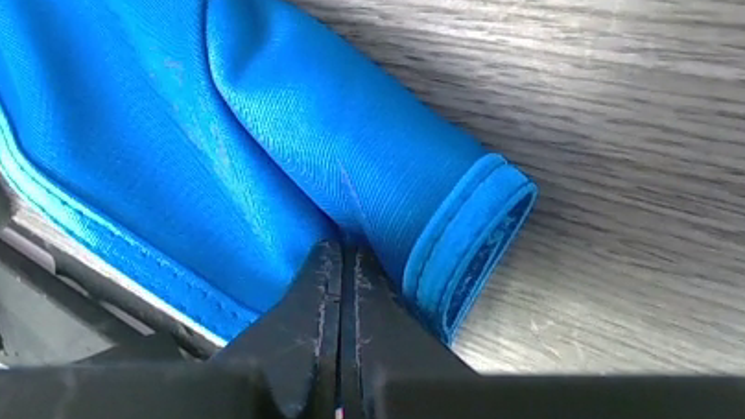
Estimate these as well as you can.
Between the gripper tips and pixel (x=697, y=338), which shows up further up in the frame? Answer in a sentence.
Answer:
In the frame, the gripper tips appear further up.
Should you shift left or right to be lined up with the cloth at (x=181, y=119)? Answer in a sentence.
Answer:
Relative to the end effector, the cloth at (x=181, y=119) falls on the left.
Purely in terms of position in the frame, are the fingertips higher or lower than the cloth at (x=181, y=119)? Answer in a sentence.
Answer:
In the frame, the fingertips appear lower than the cloth at (x=181, y=119).
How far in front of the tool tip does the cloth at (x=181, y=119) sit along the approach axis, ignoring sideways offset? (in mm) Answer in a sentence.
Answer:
The approach-axis offset between the TCP and the cloth at (x=181, y=119) is 20 millimeters.
